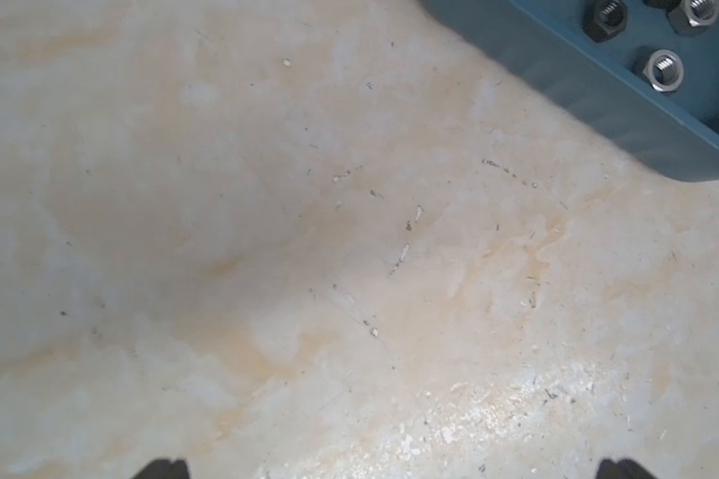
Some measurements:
**Is the tool tip left of the shiny silver nut at (659, 66)? Yes or no?**
yes

**Determine if the end effector, advanced 0.1 meters along its pointing direction, would still be short of the shiny silver nut at (659, 66). Yes or no?**
yes

**To aim straight at the shiny silver nut at (659, 66), how far up or down in the tool frame should the gripper travel?**
up 0.048 meters

